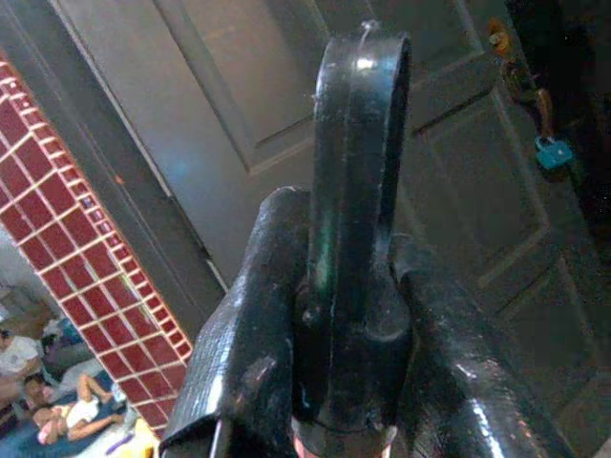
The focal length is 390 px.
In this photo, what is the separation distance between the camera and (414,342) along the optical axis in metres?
0.062

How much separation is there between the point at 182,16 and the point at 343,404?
0.728m

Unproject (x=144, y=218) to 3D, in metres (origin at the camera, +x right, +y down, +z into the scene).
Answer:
(-0.251, -0.014, 0.610)

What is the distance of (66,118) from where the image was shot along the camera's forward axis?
0.580 m

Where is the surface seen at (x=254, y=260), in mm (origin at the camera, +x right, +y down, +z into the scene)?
(-9, 6, 69)

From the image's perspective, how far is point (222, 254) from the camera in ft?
2.157

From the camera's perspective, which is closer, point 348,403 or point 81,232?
point 348,403

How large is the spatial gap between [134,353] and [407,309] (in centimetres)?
65.0

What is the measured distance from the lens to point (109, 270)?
1.936ft

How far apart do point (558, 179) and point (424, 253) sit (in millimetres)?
1078

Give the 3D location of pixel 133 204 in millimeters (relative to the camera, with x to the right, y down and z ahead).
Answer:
(-266, -35, 603)

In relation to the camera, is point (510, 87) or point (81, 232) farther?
point (510, 87)

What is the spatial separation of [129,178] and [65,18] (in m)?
0.253

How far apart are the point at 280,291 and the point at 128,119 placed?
0.637m

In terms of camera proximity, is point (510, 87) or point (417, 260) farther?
point (510, 87)

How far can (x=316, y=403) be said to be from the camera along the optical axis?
0.070 m

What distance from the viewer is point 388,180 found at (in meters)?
0.060

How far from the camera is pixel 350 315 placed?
6.1 centimetres

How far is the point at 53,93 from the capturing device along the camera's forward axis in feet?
1.889

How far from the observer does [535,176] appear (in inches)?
36.60

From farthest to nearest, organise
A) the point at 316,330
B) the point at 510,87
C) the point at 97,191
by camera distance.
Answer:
1. the point at 510,87
2. the point at 97,191
3. the point at 316,330

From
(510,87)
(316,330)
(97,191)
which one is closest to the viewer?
(316,330)

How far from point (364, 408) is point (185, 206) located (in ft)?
2.005
